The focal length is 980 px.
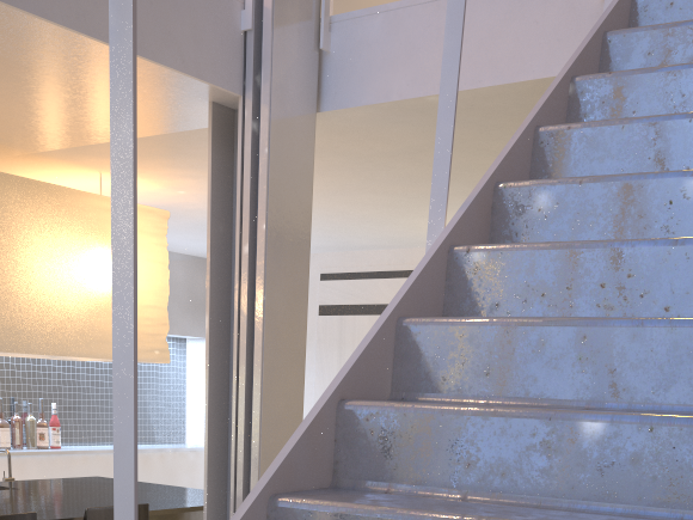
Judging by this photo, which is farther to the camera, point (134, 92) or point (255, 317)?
point (255, 317)

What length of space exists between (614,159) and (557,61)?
0.65 meters

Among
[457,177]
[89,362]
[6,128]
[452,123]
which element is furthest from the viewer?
[89,362]

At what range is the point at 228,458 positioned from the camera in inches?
89.8

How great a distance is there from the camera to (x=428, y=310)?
123 cm

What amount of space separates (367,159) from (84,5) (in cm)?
97

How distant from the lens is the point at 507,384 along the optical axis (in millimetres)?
1088

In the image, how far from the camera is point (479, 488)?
0.95m

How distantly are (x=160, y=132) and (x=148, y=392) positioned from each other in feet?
7.49

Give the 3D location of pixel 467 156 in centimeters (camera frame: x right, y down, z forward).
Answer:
(28, -22, 270)

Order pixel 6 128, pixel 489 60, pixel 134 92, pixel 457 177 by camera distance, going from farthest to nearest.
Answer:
pixel 457 177 > pixel 6 128 > pixel 489 60 > pixel 134 92

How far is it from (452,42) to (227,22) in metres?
0.97

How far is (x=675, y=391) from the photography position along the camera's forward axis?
1008 mm

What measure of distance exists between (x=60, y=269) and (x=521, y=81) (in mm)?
1338

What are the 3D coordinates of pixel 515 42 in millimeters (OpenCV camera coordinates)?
(296, -344, 2124)

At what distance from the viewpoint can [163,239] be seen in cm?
319

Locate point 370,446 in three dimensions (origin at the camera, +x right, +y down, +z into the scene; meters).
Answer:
(0.03, 0.17, 1.01)

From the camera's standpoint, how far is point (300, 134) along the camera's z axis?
2.30 metres

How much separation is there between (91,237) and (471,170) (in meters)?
1.02

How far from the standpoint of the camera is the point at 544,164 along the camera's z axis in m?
1.50

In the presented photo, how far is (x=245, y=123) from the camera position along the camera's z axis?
225 centimetres

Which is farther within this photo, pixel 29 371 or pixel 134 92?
pixel 29 371

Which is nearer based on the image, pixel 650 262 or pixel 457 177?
pixel 650 262
